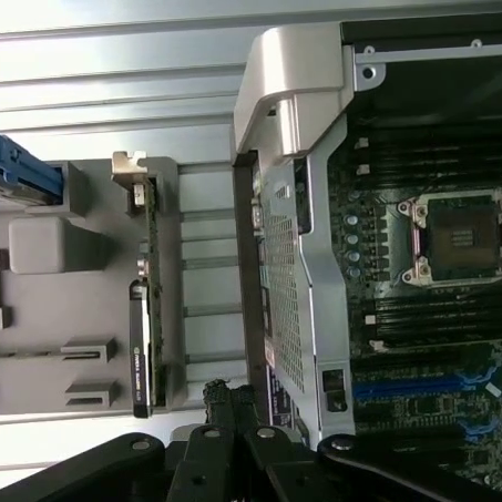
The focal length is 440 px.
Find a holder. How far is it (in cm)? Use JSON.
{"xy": [41, 248], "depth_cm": 22.0}
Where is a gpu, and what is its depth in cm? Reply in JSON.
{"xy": [144, 331], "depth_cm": 28.7}
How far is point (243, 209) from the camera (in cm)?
34.9
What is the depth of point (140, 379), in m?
0.290
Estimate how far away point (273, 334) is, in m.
0.310
